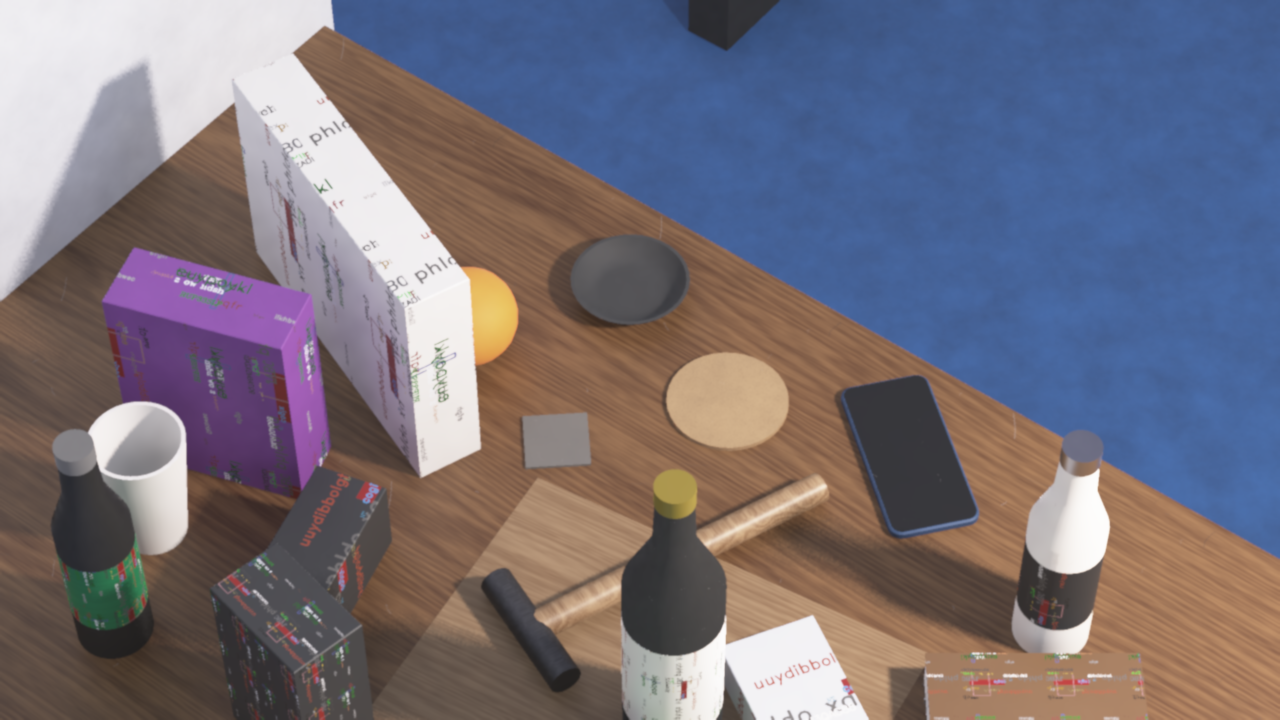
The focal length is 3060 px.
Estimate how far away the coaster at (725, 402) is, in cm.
252.9
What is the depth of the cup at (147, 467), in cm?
255.3
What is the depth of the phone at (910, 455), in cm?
257.9
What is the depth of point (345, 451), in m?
2.51
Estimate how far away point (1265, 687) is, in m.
2.36
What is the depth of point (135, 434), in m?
2.42
